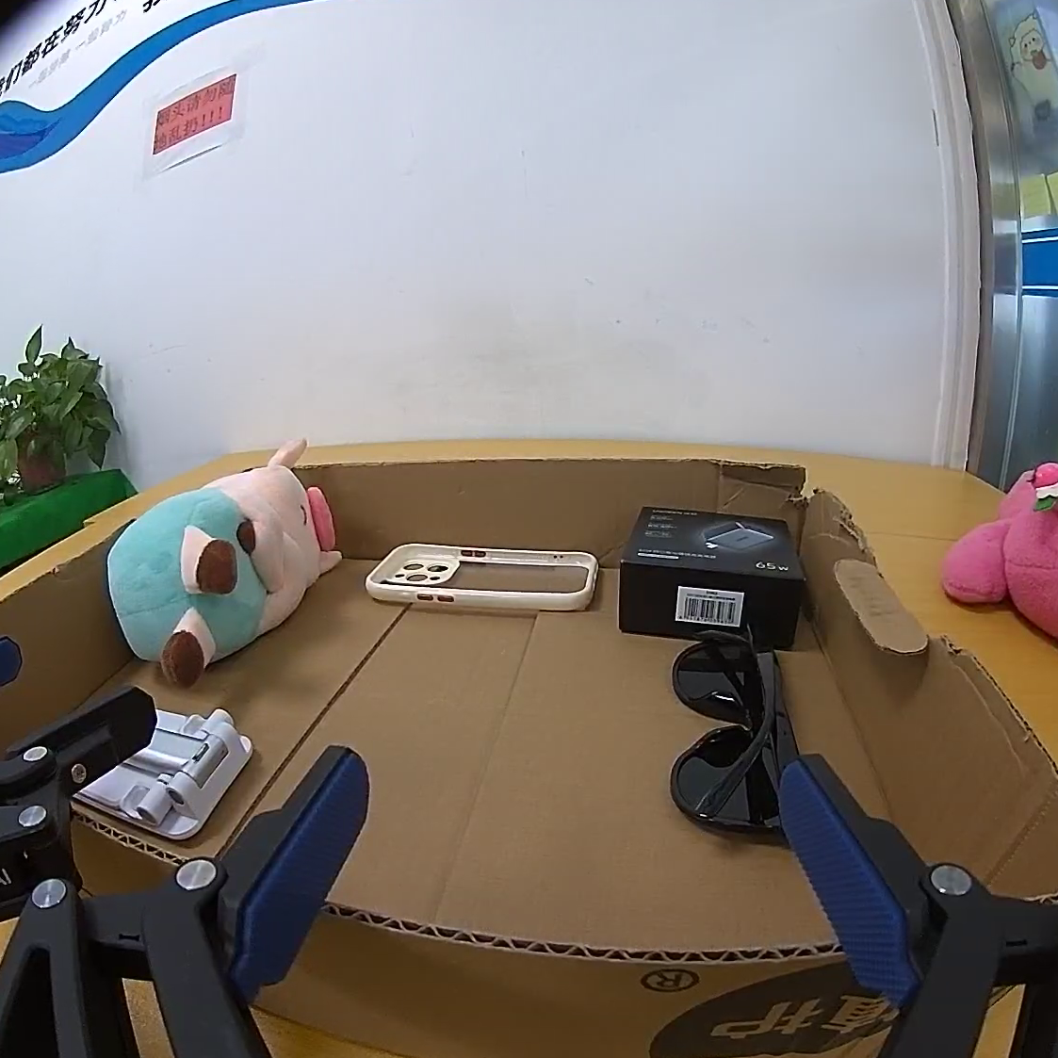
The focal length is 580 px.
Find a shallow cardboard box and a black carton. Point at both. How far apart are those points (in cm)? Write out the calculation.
Shallow cardboard box: pixel (529, 913), depth ≈ 16.7 cm
Black carton: pixel (697, 573), depth ≈ 30.1 cm
Difference across the image ≈ 13.9 cm
Depth difference = 30.1 - 16.7 = 13.4 cm
Straight-line distance = sqrt(difference across the image^2 + depth difference^2) = sqrt(13.9^2 + 13.4^2) = 19.3 cm
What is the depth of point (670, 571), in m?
0.304
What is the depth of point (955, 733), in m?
0.156
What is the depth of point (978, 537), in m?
0.391
